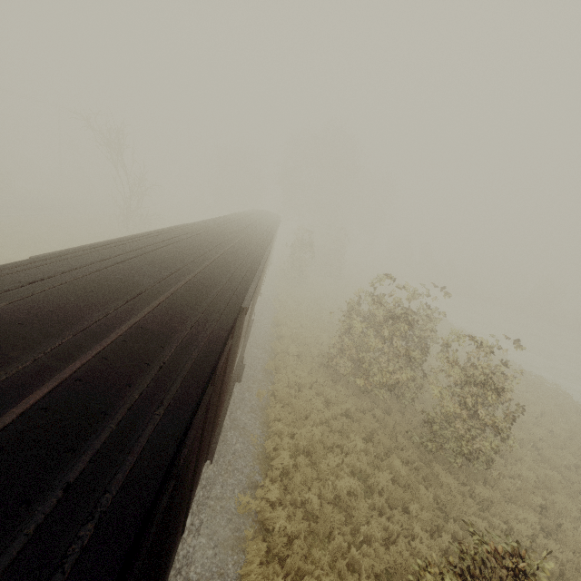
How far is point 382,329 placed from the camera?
1046cm

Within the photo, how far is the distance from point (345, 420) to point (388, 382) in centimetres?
218

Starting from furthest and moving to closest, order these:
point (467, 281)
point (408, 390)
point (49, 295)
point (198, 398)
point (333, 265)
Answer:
point (467, 281) > point (333, 265) > point (408, 390) > point (49, 295) > point (198, 398)

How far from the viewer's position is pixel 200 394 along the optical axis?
2723 mm

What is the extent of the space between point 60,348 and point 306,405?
32.1 feet

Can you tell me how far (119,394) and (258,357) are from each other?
35.9ft

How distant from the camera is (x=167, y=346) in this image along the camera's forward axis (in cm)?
316

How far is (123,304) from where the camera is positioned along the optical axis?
139 inches

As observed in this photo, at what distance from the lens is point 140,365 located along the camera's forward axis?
2729mm

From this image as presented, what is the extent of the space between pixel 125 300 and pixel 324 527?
749 cm

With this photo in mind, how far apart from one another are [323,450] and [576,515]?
811 cm

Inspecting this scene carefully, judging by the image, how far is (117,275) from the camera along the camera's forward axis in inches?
170

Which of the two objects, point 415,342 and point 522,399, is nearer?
point 415,342

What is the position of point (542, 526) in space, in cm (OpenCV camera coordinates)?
(774, 726, 892)

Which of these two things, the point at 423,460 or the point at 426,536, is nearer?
the point at 426,536

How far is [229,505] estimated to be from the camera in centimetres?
670

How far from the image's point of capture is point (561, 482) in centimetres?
1080

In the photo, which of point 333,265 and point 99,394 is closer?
point 99,394

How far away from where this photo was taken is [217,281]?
5.59 metres

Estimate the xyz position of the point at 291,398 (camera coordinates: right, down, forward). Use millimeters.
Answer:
(53, 4184, 11203)

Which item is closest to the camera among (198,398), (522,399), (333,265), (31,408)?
(31,408)

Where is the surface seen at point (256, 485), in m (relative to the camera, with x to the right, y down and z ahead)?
(-0.88, 5.02, 7.48)
